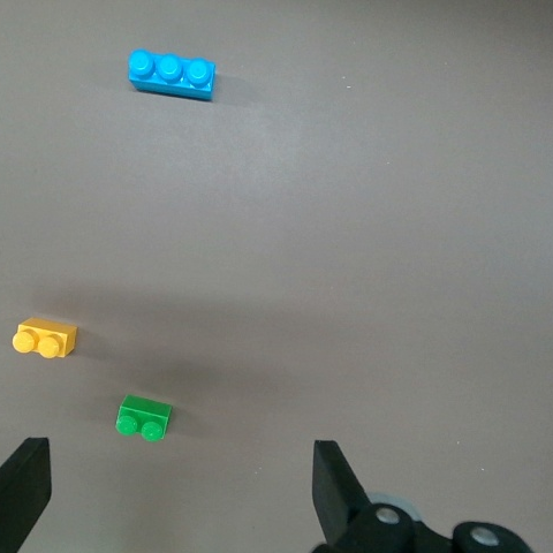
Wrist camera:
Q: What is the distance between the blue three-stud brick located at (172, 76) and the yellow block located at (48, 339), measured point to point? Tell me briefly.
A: It comes to 336 mm.
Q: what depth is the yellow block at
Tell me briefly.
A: About 538 mm from the camera.
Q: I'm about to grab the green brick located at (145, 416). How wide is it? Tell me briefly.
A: Probably around 64 mm.
